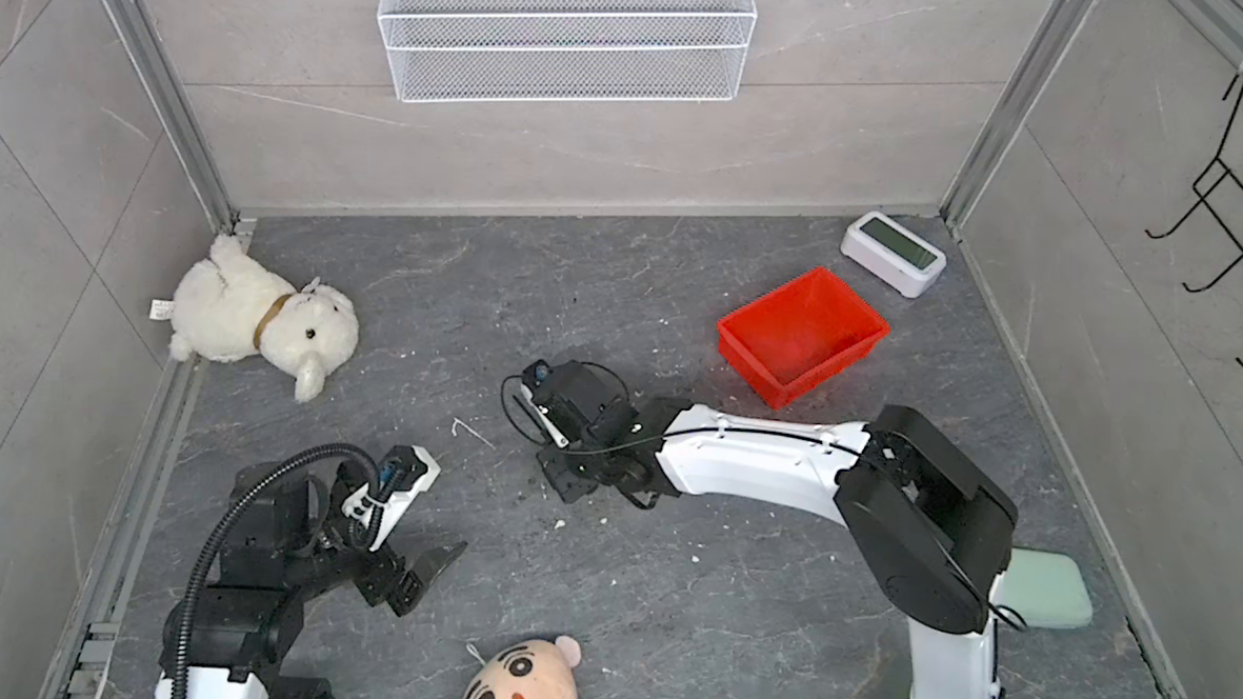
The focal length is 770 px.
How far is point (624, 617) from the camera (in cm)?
84.3
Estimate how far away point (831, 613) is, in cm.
84.6
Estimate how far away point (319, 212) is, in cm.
126.1
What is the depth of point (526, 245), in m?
1.195
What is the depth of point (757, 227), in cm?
122.6
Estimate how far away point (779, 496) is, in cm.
58.4
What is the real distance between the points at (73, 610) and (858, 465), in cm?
89.1
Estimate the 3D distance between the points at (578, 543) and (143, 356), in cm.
64.8
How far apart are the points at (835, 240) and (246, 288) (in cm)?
87.2
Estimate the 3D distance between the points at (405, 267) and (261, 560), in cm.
61.5
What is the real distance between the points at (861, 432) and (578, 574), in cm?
44.6
